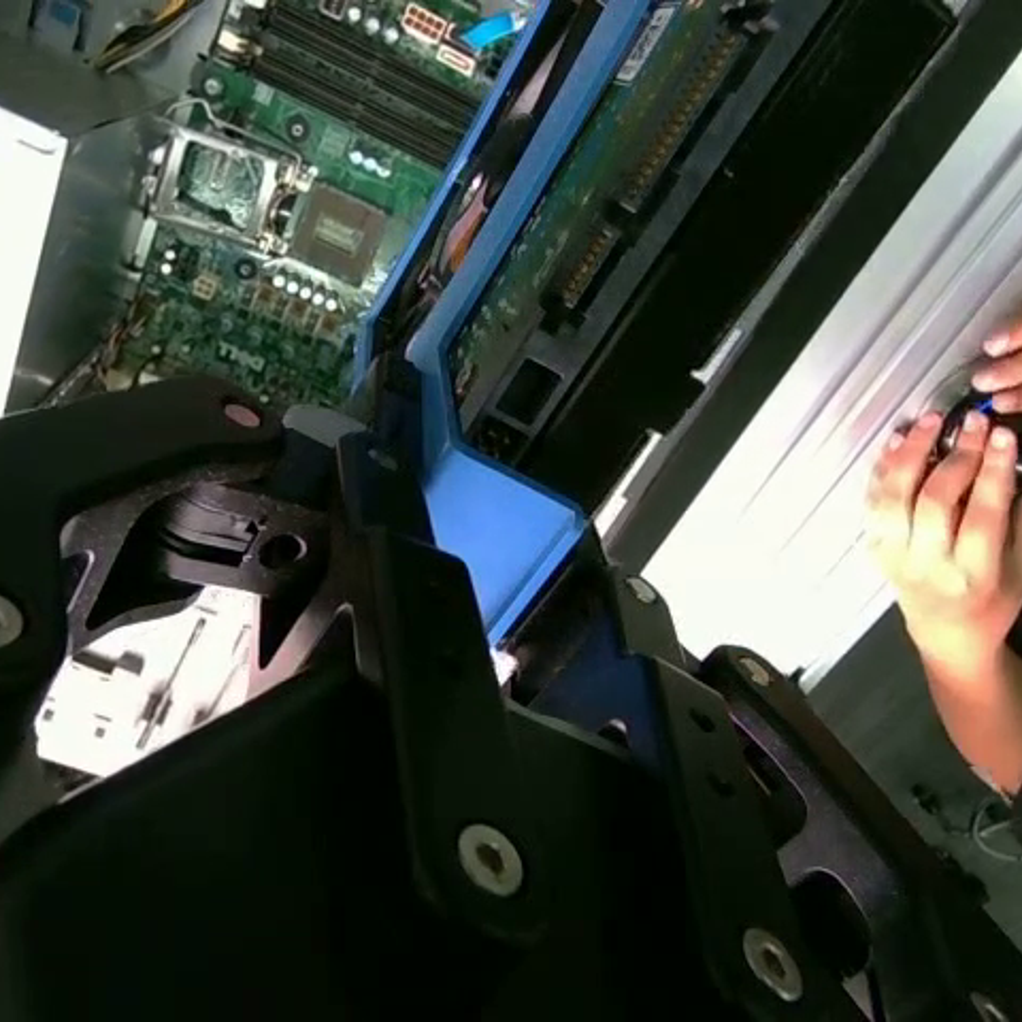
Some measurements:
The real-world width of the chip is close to 4.2 cm.
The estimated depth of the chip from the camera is 42.7 cm.
